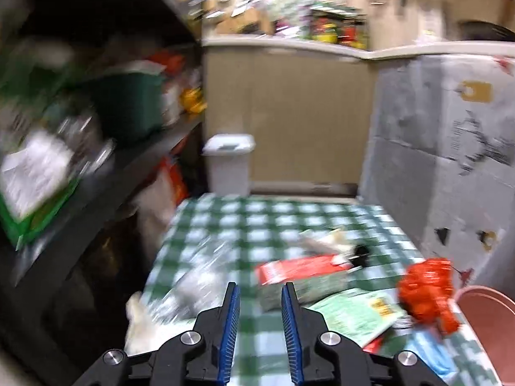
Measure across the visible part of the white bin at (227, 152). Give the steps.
Real size ≈ 17.0 cm
Edges: (207, 164), (248, 164)
Apparent size = 248 - 207 = 41 px
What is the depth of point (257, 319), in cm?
30.1
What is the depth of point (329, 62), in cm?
102.0
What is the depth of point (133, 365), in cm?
6.7
